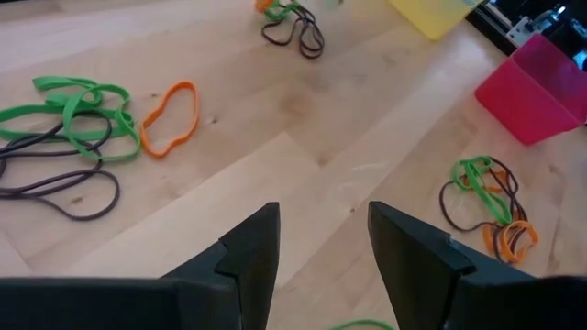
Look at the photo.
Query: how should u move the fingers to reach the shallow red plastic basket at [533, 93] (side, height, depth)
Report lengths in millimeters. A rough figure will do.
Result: 299mm to the right / 17mm up / 299mm forward.
